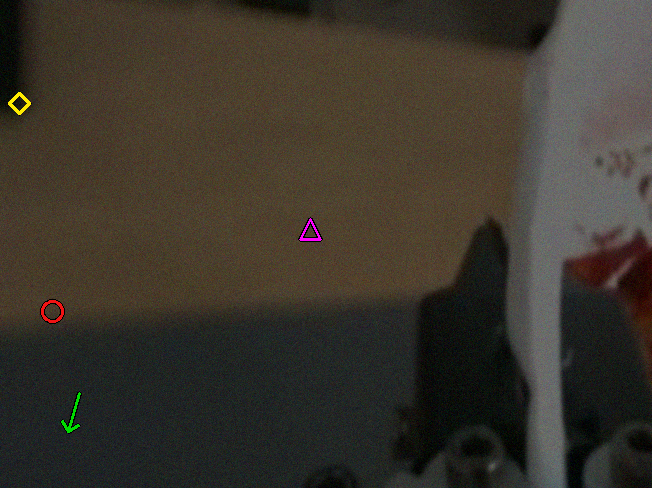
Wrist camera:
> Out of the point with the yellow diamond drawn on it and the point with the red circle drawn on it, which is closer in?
point with the red circle drawn on it
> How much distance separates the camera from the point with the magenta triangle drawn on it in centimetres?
51.8
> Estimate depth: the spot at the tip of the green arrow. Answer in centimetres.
38.6
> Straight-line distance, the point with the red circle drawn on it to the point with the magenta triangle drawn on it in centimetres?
17.2
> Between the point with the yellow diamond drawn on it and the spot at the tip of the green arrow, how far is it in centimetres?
18.0
